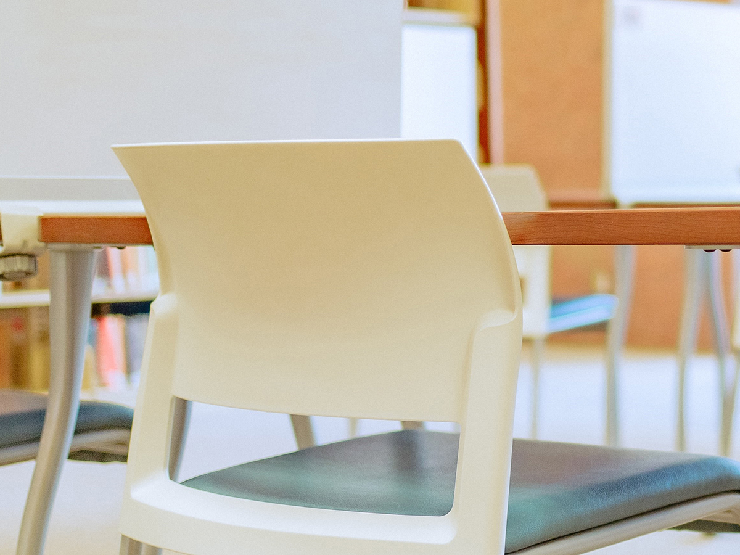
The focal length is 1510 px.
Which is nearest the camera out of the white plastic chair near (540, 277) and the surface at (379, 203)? The surface at (379, 203) is nearer.
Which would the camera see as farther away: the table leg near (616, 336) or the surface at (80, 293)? the table leg near (616, 336)
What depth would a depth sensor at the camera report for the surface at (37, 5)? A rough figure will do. The surface at (37, 5) sits about 2.6 metres away.
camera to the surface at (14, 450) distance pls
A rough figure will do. 2.6 metres or so.
